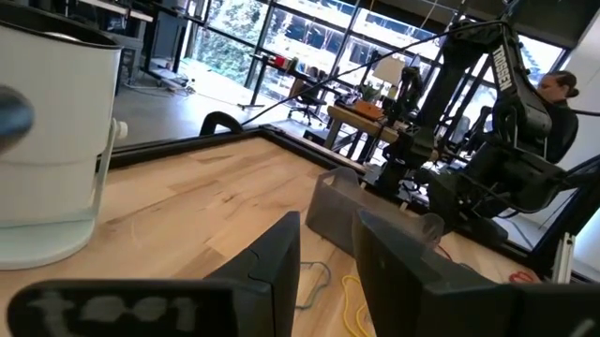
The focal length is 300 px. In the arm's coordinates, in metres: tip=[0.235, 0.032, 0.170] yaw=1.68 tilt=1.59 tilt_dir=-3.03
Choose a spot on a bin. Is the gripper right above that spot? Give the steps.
Bin: at (337, 200)
Where the gripper would land: below the image
Error right in the image ≈ 0.088 m
Error up in the image ≈ 0.311 m
Image right, in the arm's axes = (cos(yaw), sin(yaw)) = (cos(1.68), sin(1.68)) = (-0.109, 0.994)
Image up, in the arm's axes = (-sin(yaw), cos(yaw)) = (-0.994, -0.109)
Move = error right × image right + error up × image up = 0.088 × (-0.109, 0.994) + 0.311 × (-0.994, -0.109) = (-0.319, 0.054) m
Goal = tip + move = (0.235, 0.032) + (-0.319, 0.054) = (-0.084, 0.086) m
Length of the move = √((-0.319)² + 0.054²) = 0.324 m
Lined up (within 0.02 m)? 0.324 ≥ 0.02, so no
